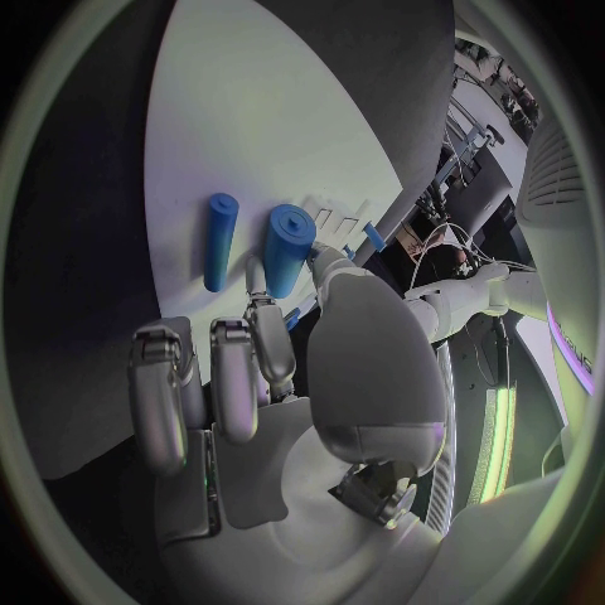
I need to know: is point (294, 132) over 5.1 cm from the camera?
Yes

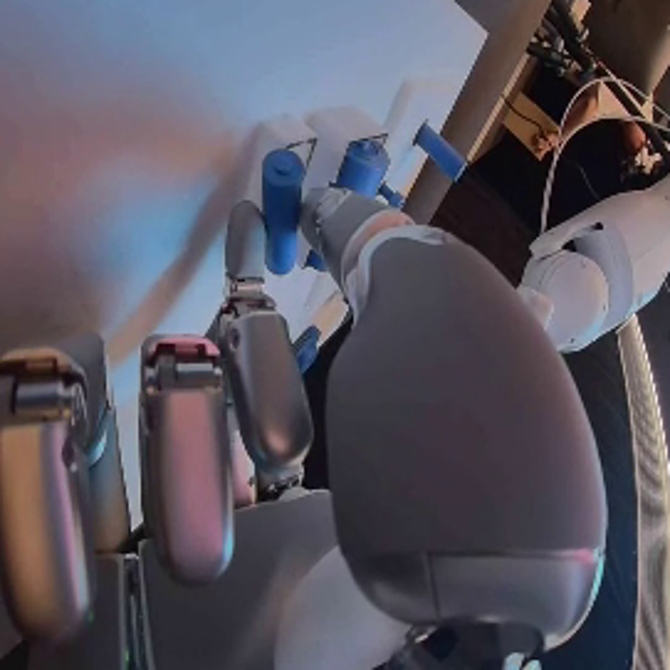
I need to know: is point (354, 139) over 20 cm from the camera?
No

